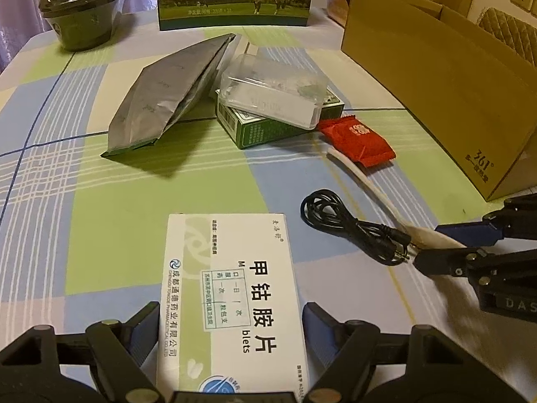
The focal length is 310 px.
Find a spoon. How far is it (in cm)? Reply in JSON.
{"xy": [365, 184], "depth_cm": 24.3}
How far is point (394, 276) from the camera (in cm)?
19.4
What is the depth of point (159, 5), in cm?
39.5
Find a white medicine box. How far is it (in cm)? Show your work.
Pixel: (232, 284)
Edges: (160, 305), (299, 307)
Size in pixels = sqrt((299 - 160)^2 + (307 - 305)^2) = 139 px
True size ≈ 6.6 cm
Distance = focal length * true size / size in pixels = 310 * 6.6 / 139 = 14.7 cm
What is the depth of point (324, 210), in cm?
21.9
